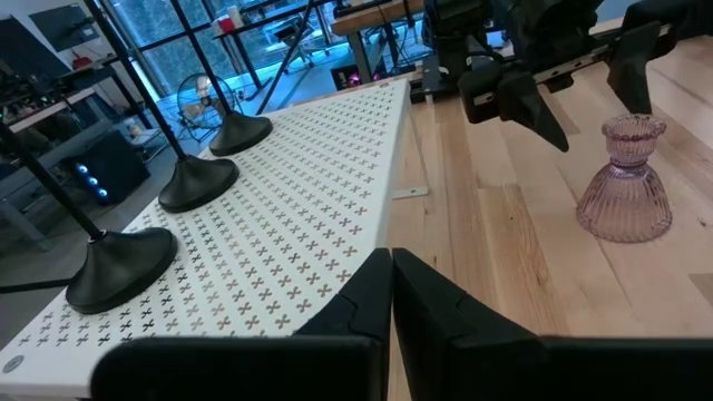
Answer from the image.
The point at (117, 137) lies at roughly 324 centimeters from the camera.
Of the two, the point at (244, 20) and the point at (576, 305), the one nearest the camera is the point at (576, 305).
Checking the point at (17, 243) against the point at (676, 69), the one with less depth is the point at (676, 69).
